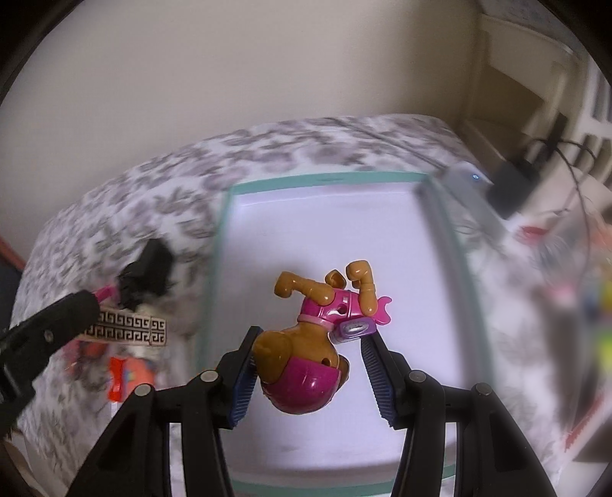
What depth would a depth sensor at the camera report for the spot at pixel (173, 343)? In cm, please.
It's 19.7 cm away.
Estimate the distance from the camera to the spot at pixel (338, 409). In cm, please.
The depth is 15.7 cm.
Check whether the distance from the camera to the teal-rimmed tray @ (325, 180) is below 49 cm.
Yes.
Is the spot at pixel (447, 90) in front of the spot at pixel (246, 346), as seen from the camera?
No.
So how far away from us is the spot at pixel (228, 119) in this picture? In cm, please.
36.3 cm, roughly.
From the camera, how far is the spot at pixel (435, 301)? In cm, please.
Roughly 19.0 cm.
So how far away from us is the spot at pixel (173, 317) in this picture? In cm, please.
21.0 cm or so.
